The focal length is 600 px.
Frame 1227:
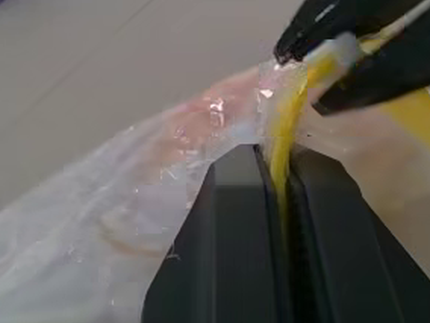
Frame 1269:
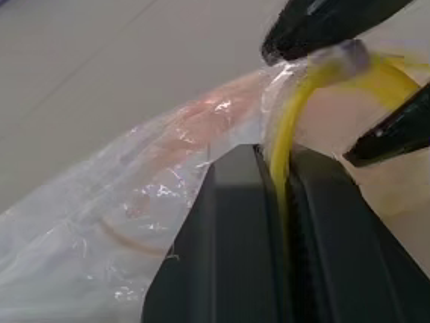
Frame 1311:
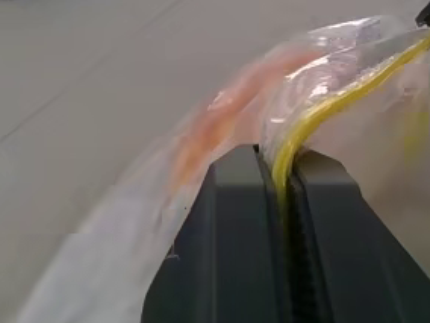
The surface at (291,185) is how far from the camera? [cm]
Around 8.1 cm
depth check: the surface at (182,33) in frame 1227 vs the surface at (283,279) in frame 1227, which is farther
The surface at (182,33) in frame 1227
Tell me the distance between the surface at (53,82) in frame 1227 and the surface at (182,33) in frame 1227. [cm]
Around 8.2 cm
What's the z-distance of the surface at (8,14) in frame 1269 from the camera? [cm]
Around 43.2 cm
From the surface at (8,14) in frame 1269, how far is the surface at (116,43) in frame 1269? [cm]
Around 11.7 cm
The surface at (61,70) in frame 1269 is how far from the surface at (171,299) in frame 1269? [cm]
Around 30.3 cm
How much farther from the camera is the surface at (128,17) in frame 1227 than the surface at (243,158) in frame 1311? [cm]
30.3 cm
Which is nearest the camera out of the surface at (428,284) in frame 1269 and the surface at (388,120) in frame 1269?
The surface at (428,284) in frame 1269
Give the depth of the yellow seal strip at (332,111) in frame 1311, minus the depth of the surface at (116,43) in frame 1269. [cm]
-26.6 cm
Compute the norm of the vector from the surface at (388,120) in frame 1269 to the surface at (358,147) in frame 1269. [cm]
Around 0.8 cm
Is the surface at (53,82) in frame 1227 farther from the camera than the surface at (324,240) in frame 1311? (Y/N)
Y
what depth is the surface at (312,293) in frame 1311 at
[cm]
Around 6.6 cm
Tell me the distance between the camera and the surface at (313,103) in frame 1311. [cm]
Around 10.0 cm
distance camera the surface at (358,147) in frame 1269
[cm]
Around 12.4 cm
